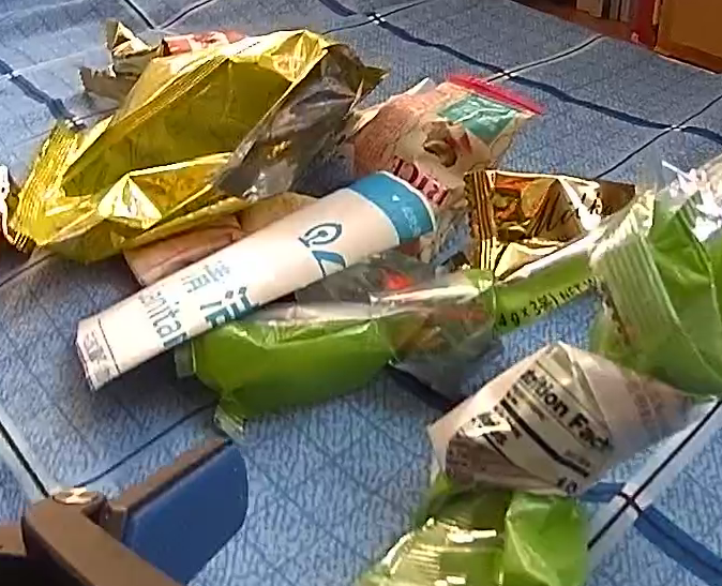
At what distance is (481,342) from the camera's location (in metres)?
0.215

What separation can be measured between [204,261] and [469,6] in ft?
1.115

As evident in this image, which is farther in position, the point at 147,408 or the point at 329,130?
the point at 329,130

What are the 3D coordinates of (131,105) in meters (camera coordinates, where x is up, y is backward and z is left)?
(0.078, -0.329, 0.101)

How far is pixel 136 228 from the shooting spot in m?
0.273

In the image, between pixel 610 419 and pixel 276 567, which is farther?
pixel 276 567

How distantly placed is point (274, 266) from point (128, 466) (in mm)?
72

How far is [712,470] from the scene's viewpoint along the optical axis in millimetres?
198

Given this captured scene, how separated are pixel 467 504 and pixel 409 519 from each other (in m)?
0.033

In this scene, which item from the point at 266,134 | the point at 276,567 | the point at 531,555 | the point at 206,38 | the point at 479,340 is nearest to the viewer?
the point at 531,555

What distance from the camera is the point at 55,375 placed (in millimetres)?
246

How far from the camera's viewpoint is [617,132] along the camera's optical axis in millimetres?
365

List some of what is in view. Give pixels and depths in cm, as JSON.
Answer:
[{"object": "crumpled green wrapper", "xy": [483, 570], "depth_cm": 14.9}, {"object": "gold foil bag", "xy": [173, 140], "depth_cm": 30.4}, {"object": "white sanitiser packet", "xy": [259, 285], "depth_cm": 23.0}, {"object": "long green wrapper", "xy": [344, 341], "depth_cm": 21.9}, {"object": "white-and-green wrapper", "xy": [570, 410], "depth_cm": 15.2}]

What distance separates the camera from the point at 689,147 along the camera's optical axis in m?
0.338

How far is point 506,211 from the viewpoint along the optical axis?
0.261m

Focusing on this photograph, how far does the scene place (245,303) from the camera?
226mm

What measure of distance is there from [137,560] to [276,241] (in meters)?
0.172

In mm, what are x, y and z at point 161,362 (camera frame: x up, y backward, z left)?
(-22, -245, 63)
